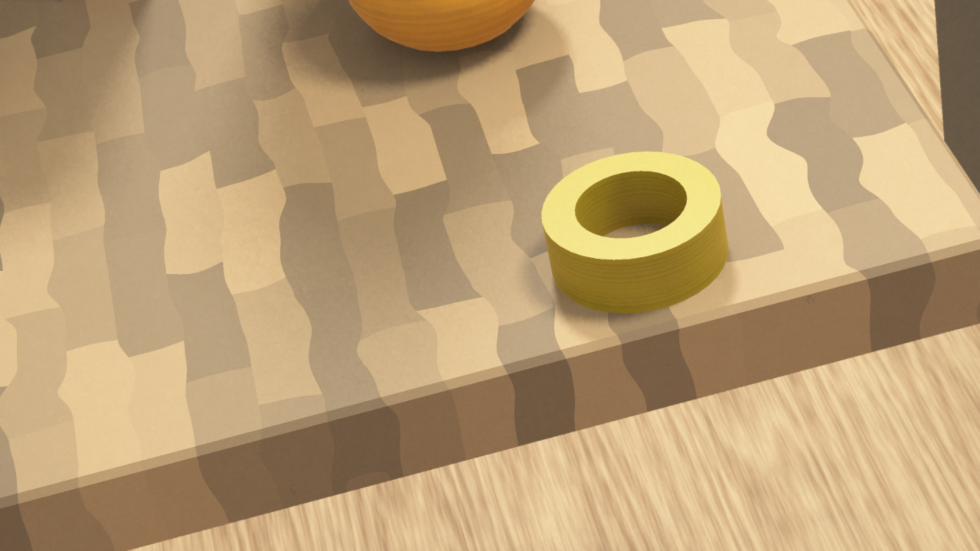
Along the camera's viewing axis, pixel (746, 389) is 177.7 cm out.
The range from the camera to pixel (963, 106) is 170.7 cm.
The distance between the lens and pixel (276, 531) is 174.2 cm.
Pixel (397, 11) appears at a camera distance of 76.6 cm.
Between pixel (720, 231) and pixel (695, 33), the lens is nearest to pixel (720, 231).
